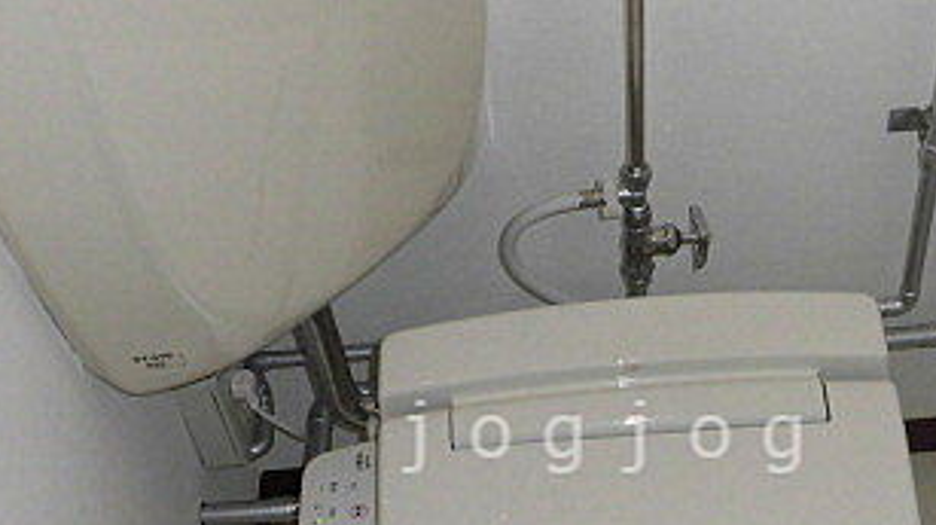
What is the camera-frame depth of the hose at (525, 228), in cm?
121.6
